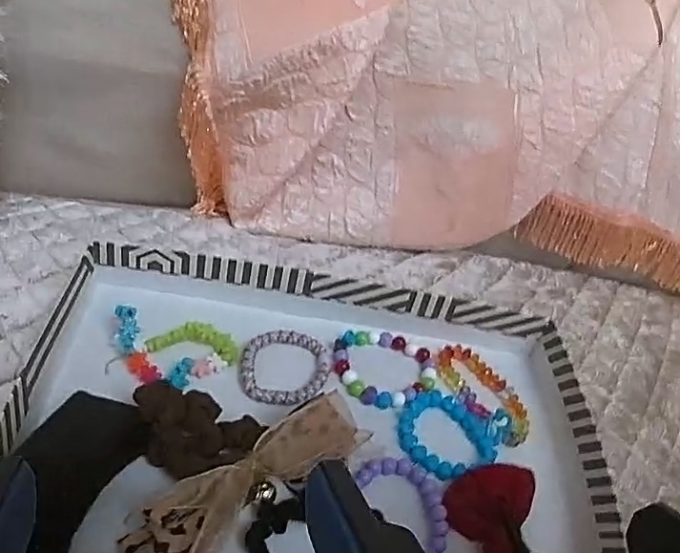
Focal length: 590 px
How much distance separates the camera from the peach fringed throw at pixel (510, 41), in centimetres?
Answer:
About 44.5 cm.
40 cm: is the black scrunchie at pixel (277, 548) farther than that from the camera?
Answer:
No.
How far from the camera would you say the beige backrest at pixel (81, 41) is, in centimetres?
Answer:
About 43.4 cm.
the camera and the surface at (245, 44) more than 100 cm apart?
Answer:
No.
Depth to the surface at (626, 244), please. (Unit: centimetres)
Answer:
About 52.8 cm.
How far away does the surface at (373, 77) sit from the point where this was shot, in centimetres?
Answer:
About 45.9 cm.
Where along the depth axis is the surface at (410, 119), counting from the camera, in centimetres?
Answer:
About 46.8 cm.
